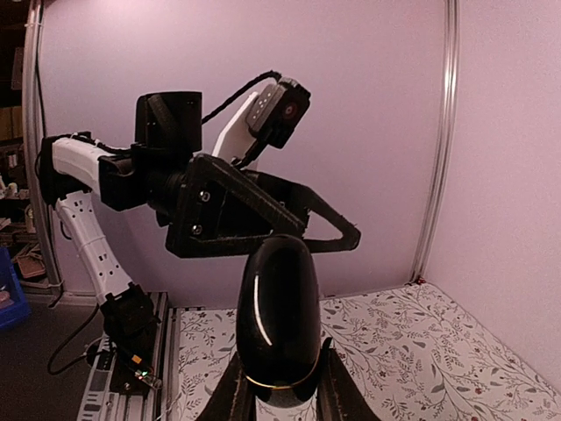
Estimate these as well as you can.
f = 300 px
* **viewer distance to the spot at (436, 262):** 79.5 cm
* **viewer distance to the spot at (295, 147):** 65.6 cm
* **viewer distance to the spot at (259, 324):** 6.9 cm
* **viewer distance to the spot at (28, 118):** 46.0 cm
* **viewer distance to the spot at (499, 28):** 49.8 cm
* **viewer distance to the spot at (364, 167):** 71.4 cm
